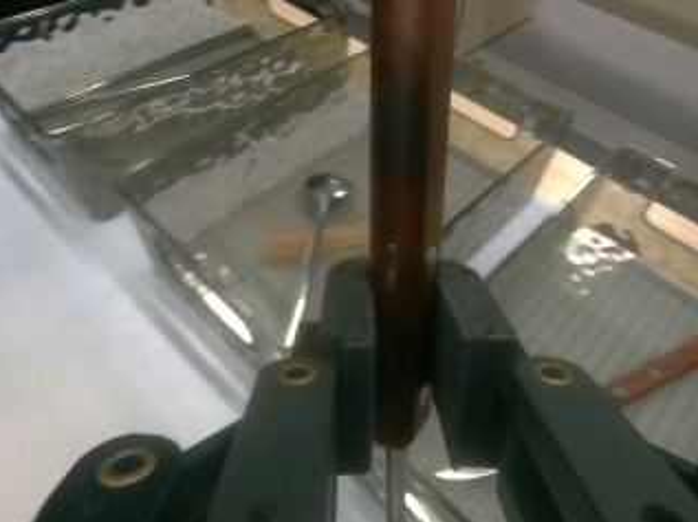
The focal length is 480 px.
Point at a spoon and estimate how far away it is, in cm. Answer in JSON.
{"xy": [315, 236], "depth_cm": 32.0}
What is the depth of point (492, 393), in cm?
7.4
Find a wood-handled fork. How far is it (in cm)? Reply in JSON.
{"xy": [410, 166], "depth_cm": 8.0}
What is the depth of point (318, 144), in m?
0.385
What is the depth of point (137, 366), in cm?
27.7
